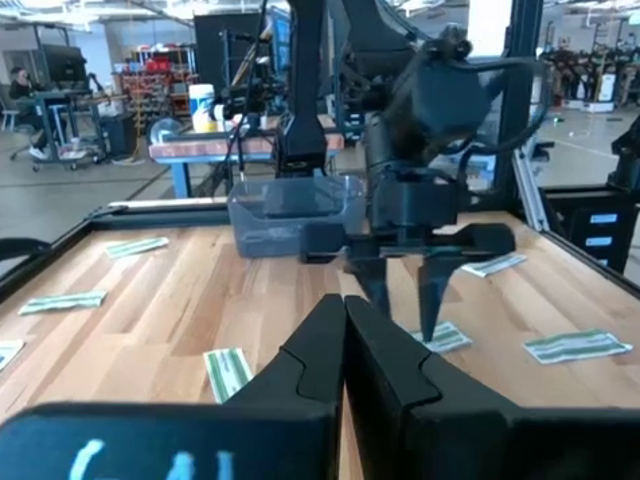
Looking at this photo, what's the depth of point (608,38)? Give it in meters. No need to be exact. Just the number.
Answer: 4.17
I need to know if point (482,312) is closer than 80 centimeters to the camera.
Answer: Yes.
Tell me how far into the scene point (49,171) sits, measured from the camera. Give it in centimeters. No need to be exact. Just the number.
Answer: 468
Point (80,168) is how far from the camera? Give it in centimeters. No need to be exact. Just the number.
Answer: 486
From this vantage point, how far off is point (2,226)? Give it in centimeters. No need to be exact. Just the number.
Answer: 337
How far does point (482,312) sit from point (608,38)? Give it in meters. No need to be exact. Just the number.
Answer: 4.92
